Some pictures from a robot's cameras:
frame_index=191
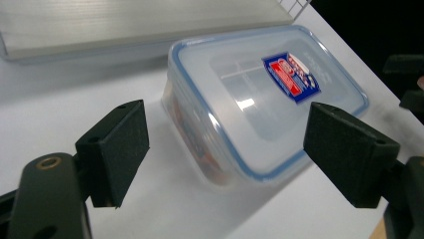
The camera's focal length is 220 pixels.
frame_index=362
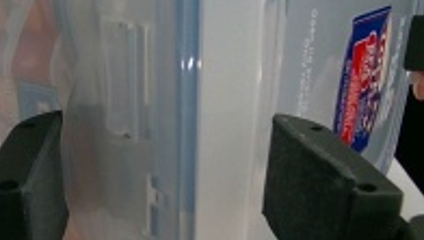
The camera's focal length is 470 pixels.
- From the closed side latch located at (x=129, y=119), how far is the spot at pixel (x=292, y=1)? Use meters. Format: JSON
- {"answer_m": 0.066}
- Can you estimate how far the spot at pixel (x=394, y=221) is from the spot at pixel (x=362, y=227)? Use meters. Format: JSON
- {"answer_m": 0.005}
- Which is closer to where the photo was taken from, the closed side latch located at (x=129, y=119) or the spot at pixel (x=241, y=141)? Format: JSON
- {"answer": "closed side latch located at (x=129, y=119)"}
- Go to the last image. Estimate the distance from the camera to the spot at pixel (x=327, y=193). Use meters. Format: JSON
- {"answer_m": 0.088}
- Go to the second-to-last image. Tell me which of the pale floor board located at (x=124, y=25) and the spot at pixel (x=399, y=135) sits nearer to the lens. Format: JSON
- {"answer": "pale floor board located at (x=124, y=25)"}
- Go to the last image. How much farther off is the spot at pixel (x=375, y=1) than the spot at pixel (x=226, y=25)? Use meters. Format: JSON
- {"answer_m": 0.099}
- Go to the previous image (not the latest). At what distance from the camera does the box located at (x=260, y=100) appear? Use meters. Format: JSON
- {"answer_m": 0.167}
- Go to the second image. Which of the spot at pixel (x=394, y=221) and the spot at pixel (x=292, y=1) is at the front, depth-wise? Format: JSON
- {"answer": "spot at pixel (x=394, y=221)"}
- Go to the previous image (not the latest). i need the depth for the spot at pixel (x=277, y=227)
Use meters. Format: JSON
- {"answer_m": 0.193}
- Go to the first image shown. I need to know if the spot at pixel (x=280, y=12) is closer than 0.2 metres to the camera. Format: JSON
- {"answer": false}
